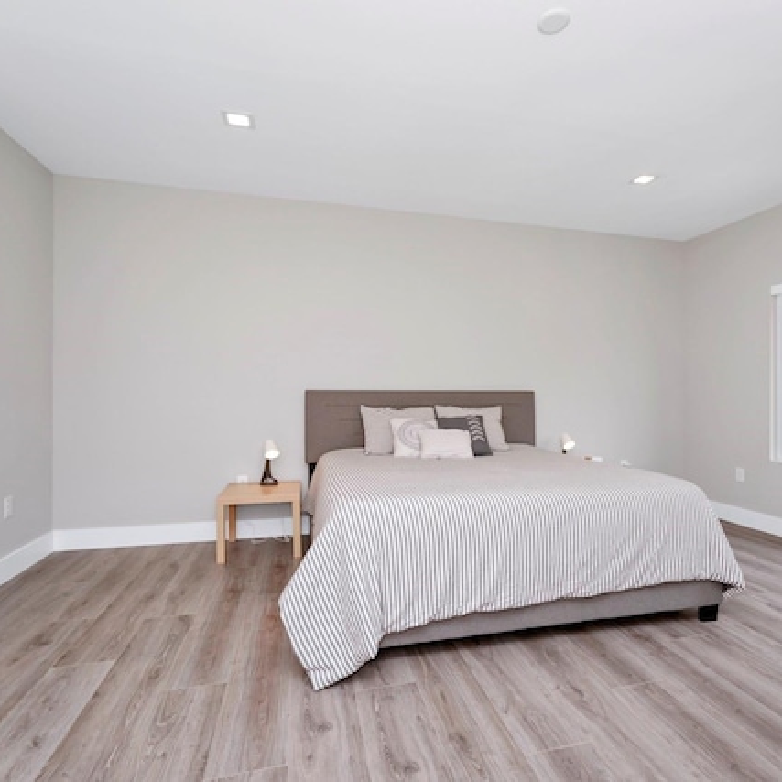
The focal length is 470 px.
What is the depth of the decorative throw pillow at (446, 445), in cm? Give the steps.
Opposite edges: (419, 443), (471, 443)
Physical span ≈ 35.6 cm
Apparent span = 471 − 419 = 52 px
Depth = focal length × physical span / apparent span = 470 × 35.6 / 52 = 321.8 cm
